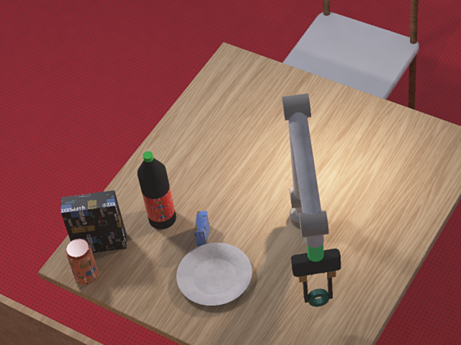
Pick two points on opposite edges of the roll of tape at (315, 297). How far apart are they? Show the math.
Real size ≈ 5.8 cm
Edge pixels: (308, 297), (328, 297)
Size in the image = 328 - 308 = 20 px
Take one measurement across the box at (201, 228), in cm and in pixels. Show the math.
Real size ≈ 10.8 cm
Edge pixels: (199, 245), (204, 210)
Size in the image = sqrt((204 - 199)^2 + (245 - 210)^2) = 35 px
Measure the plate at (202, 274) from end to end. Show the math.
Real size ≈ 22.7 cm
Edge pixels: (176, 274), (251, 274)
Size in the image = 251 - 176 = 75 px
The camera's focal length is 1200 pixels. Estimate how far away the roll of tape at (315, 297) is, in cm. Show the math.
Distance from the camera = focal length * real size / size in the image = 1200 * 5.8 / 20 = 348.0 cm
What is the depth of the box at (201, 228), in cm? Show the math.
Distance from the camera = focal length * real size / size in the image = 1200 * 10.8 / 35 = 370.3 cm
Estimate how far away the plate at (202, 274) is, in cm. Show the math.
Distance from the camera = focal length * real size / size in the image = 1200 * 22.7 / 75 = 363.2 cm
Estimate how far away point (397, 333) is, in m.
4.39
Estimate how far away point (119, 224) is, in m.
3.63
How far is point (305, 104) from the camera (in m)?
3.19
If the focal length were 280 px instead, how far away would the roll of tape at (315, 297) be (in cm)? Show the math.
Distance from the camera = focal length * real size / size in the image = 280 * 5.8 / 20 = 81.2 cm
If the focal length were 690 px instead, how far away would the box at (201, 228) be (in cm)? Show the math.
Distance from the camera = focal length * real size / size in the image = 690 * 10.8 / 35 = 212.9 cm
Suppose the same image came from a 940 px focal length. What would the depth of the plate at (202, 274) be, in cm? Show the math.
Distance from the camera = focal length * real size / size in the image = 940 * 22.7 / 75 = 284.5 cm
